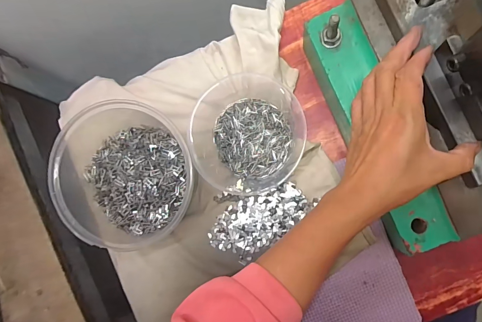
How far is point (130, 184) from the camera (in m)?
0.27
